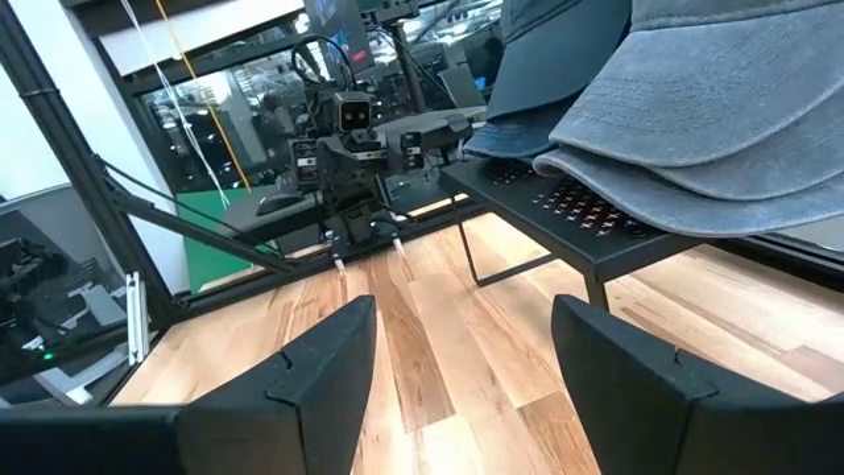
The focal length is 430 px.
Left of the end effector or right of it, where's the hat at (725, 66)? right
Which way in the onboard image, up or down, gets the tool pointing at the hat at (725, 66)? up
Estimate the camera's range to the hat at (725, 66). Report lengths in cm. 19.1 centimeters
